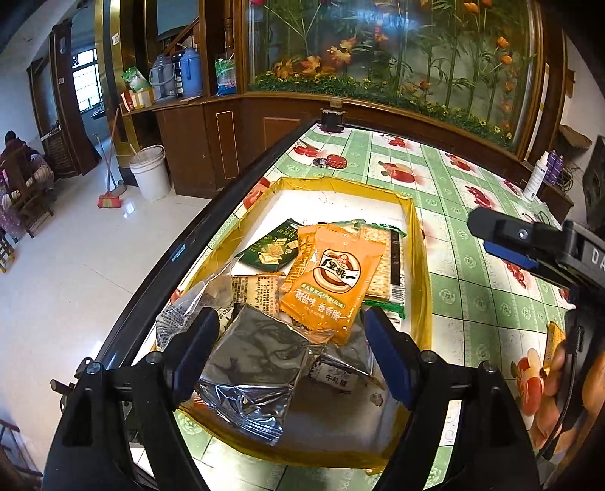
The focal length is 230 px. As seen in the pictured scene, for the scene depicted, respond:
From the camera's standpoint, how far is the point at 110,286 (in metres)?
1.072

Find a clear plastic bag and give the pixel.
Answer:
[193, 298]

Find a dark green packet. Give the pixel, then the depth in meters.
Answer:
(272,246), 0.246 meters

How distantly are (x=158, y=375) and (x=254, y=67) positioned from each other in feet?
5.106

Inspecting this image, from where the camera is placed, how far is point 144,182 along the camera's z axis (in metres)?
1.516

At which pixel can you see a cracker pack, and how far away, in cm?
(382, 261), 20.1 cm

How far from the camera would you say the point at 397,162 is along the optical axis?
1.488ft

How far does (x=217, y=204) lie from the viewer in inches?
12.29

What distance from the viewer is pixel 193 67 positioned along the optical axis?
3.461ft

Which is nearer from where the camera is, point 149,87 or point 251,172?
point 251,172

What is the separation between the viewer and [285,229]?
0.271 metres

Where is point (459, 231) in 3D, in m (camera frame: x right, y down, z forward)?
(0.264, -0.026, 0.296)

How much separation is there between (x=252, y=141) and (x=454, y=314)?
4.846 ft

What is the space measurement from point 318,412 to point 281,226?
205 millimetres

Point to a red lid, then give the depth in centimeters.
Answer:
(337,161), 41.1 centimeters

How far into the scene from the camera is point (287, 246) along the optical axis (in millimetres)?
244

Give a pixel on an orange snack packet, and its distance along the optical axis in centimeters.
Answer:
(333, 280), 18.3 centimeters

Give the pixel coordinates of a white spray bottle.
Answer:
(537,178)

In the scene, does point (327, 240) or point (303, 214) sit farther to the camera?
point (303, 214)

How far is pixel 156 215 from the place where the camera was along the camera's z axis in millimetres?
1515

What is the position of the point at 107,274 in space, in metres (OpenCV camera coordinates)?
(-1.162, 0.167, 1.132)

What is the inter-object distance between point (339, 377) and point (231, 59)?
61.42 inches

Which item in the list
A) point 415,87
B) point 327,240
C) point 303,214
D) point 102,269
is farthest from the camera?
point 102,269
